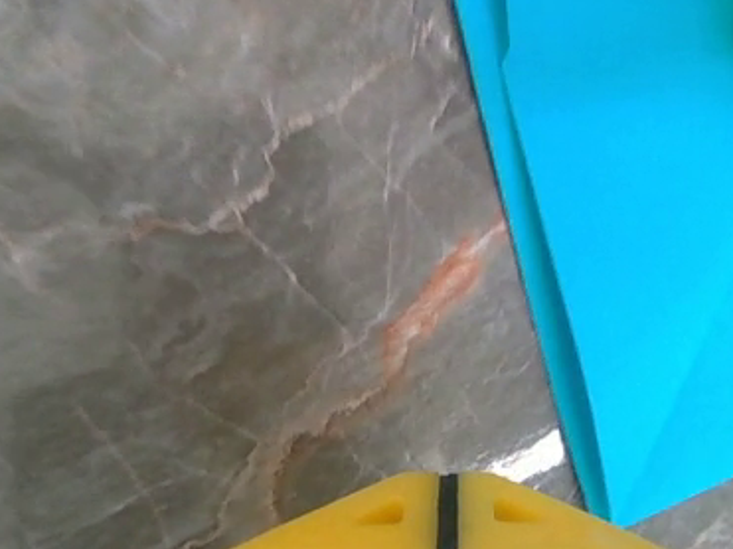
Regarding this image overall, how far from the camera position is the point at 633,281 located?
0.385 feet

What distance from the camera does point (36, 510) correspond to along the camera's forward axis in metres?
0.11

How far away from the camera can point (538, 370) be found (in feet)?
0.38

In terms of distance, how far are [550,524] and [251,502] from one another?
49 mm

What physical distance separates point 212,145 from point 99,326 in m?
0.03

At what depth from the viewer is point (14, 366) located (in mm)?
104

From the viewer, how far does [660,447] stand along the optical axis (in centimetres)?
12.1

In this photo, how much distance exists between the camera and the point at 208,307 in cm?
10.7

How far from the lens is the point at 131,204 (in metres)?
0.10

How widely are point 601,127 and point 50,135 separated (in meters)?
0.08

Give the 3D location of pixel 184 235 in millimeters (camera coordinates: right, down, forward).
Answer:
(-24, -5, 106)

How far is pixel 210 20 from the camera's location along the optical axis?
0.10m

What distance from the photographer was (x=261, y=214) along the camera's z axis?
0.353ft

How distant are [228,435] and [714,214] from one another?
0.265 ft

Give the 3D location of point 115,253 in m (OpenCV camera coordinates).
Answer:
(-0.033, -0.003, 0.105)

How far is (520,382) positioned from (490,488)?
0.03 meters

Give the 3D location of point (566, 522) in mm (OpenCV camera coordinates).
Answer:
(20, 24, 77)
